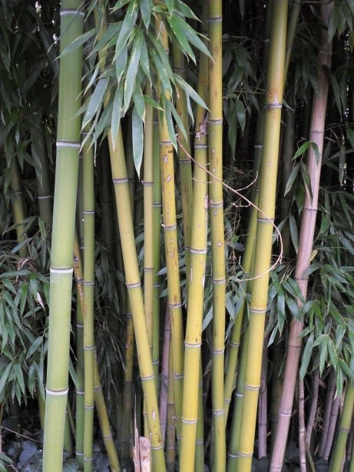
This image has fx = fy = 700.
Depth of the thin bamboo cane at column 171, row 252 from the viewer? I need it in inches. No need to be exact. 84
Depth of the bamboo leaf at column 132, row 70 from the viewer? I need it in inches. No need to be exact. 64
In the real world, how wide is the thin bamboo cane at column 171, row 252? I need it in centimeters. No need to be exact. 4
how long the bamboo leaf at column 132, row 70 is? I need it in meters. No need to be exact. 0.19
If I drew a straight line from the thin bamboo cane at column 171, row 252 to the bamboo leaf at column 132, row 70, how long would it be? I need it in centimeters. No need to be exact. 67
